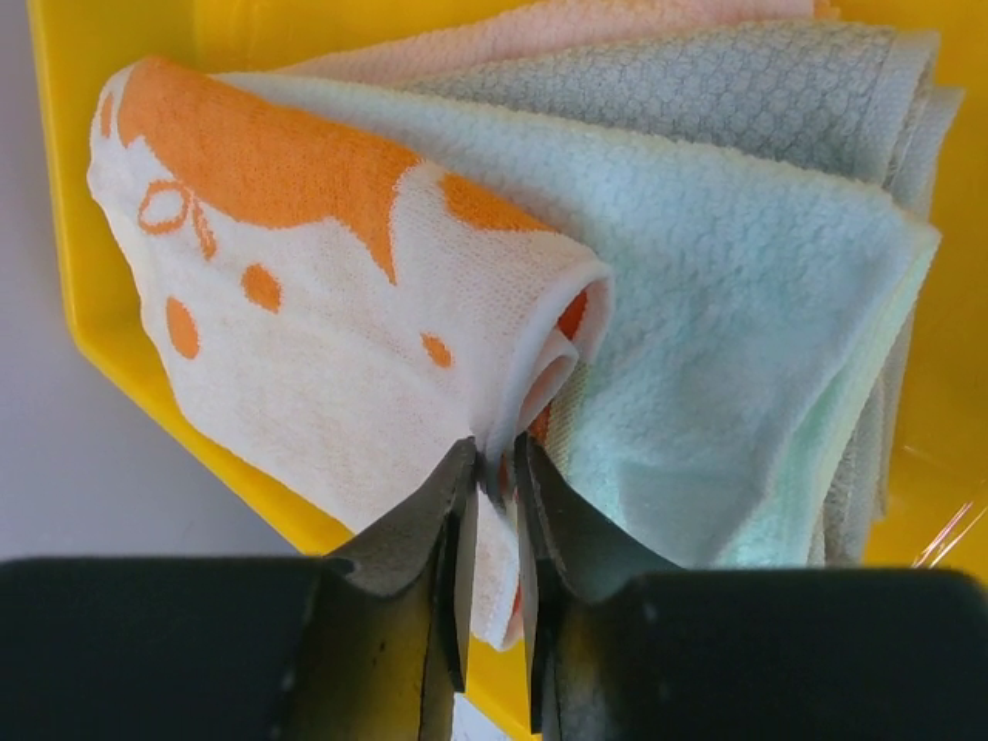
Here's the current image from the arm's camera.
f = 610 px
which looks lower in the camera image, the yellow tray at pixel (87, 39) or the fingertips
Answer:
The fingertips
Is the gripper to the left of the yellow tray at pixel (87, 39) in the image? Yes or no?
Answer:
No
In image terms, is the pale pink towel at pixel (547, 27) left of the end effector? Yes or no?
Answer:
No
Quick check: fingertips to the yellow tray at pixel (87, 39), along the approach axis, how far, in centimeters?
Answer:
About 17.3 cm
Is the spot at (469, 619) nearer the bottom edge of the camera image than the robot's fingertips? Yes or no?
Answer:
Yes
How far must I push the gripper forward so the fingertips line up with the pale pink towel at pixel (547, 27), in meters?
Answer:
About 0.084 m
